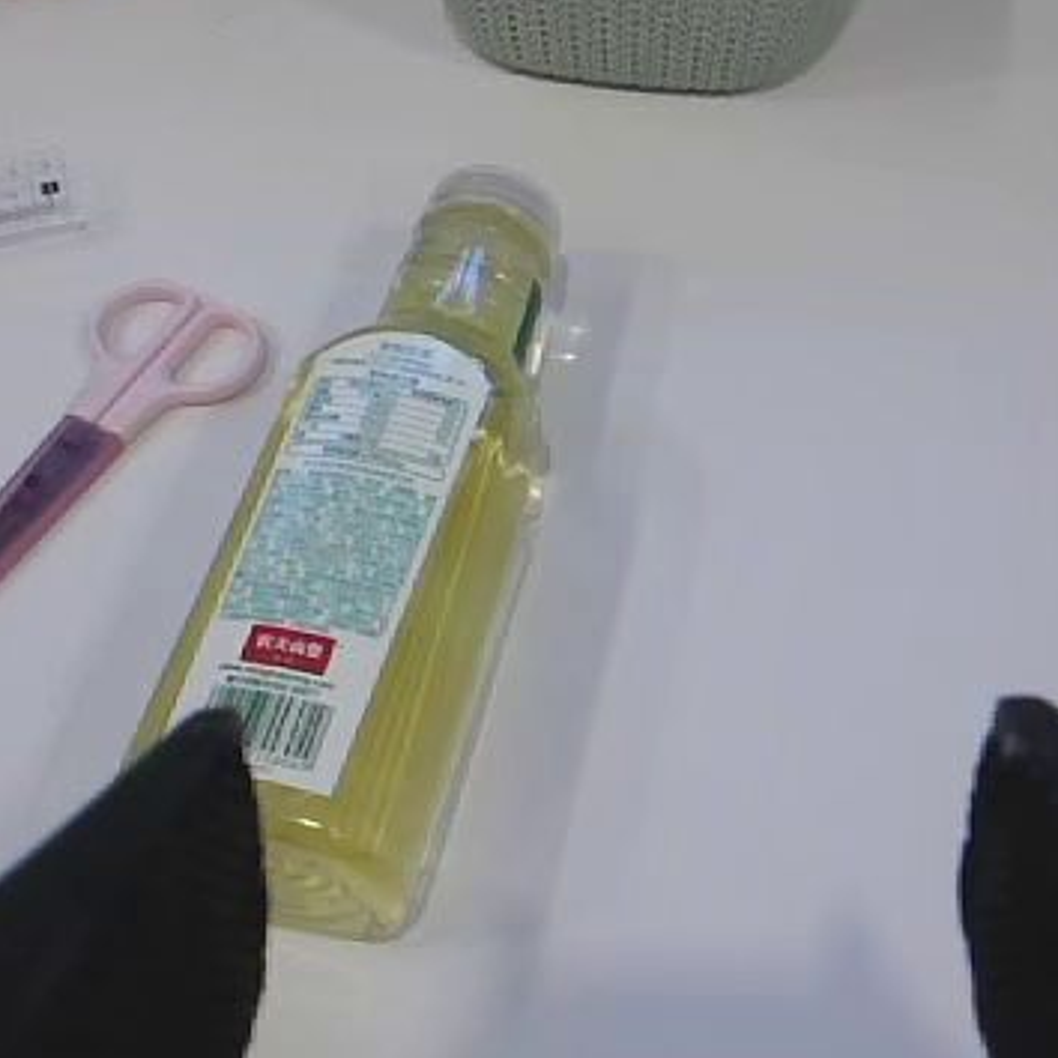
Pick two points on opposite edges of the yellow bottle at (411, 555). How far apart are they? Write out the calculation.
Real size ~ 7.0 cm
Edges: (242, 499), (517, 591)
Size in the image = sqrt((517 - 242)**2 + (591 - 499)**2) = 290 px
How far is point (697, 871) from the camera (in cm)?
34.0
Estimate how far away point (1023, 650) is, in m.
0.376
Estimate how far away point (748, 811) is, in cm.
34.9
